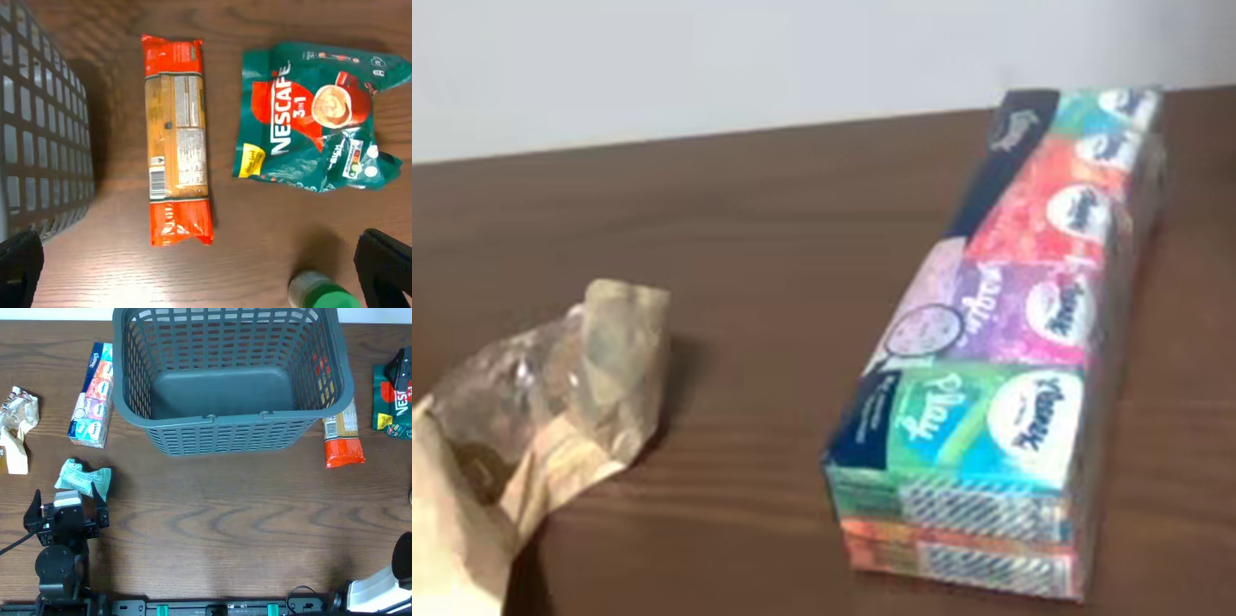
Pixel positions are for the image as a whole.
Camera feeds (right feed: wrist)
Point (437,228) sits 62 centimeters from the camera.
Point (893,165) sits 57 centimeters from the camera.
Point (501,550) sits 31 centimeters from the camera.
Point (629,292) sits 38 centimeters from the camera.
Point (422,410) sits 34 centimeters from the camera.
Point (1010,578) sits 29 centimeters from the camera.
